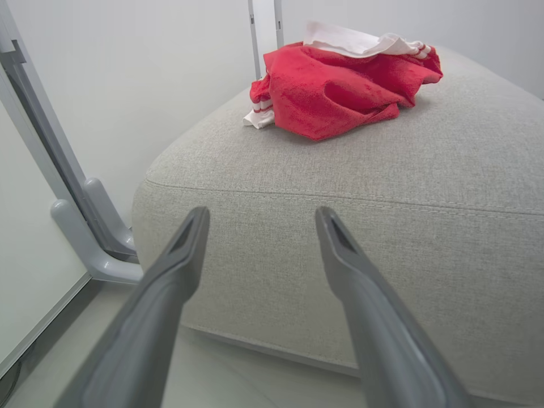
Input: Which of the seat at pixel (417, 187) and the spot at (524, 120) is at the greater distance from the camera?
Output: The spot at (524, 120)
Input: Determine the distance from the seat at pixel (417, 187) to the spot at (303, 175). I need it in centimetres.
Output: 10.0 centimetres
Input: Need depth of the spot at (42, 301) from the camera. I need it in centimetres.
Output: 48.5 centimetres
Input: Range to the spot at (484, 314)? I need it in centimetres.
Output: 23.1 centimetres
